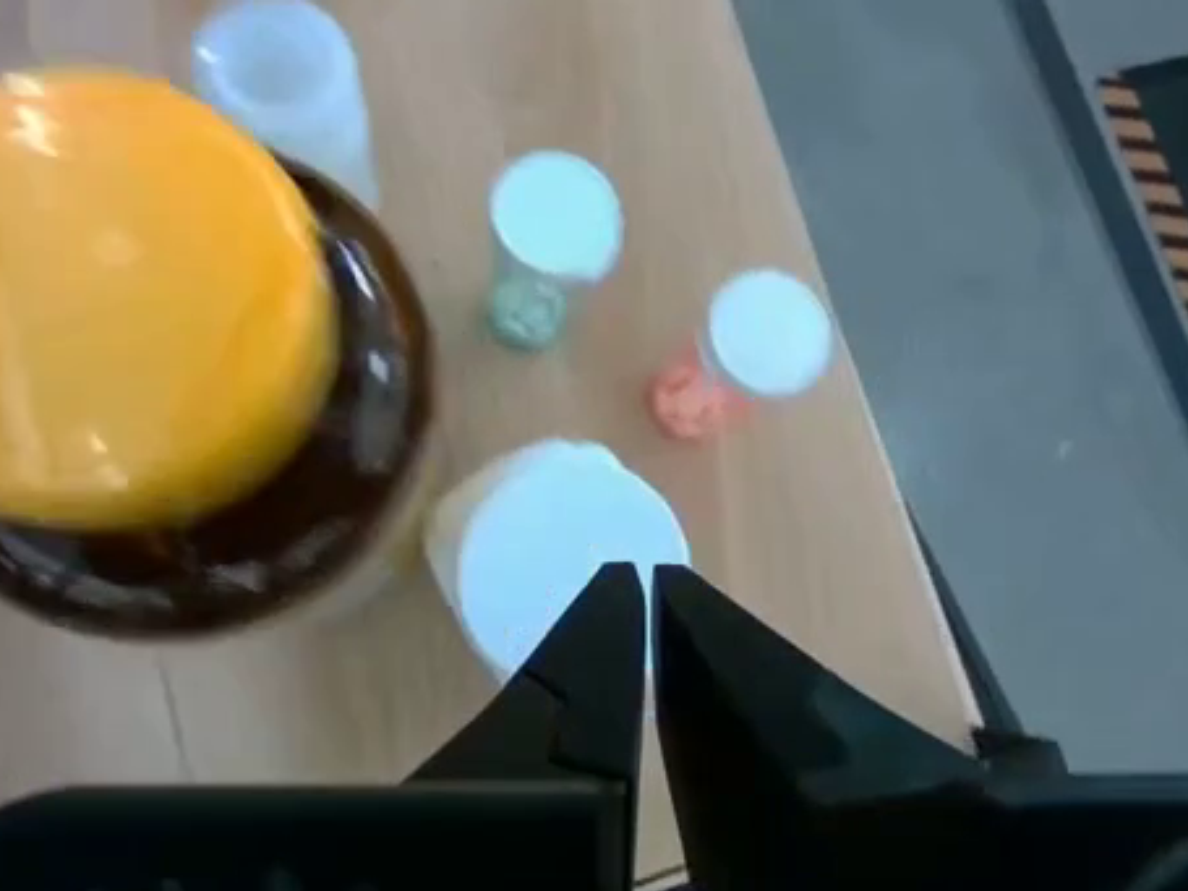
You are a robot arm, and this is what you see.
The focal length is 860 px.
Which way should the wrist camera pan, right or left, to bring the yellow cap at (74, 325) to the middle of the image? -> left
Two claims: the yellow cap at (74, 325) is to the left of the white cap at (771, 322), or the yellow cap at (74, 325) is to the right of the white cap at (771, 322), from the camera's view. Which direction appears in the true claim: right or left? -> left
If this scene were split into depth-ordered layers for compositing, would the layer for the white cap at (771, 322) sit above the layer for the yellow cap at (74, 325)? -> no
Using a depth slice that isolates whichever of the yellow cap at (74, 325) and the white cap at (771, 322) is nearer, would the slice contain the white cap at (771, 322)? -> no
